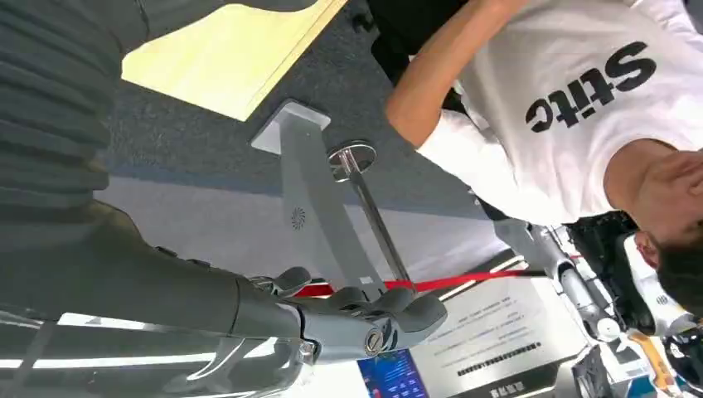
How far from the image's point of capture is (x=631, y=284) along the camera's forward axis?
5.106 ft

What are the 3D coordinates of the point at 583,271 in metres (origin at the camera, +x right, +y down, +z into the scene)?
(1.097, 0.332, 1.687)

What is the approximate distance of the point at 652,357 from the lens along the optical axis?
1.480m

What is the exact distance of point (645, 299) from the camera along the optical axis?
1501 mm

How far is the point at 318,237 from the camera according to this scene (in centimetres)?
145.6

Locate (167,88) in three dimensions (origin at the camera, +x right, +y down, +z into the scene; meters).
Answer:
(-0.252, -0.155, 0.488)

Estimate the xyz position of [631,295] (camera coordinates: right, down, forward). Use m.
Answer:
(1.225, 0.413, 1.556)

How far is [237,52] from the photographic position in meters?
0.484

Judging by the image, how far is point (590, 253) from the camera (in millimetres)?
1721

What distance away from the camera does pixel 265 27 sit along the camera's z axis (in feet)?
1.544

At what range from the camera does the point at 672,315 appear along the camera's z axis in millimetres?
1451

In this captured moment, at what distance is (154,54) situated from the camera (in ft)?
1.449
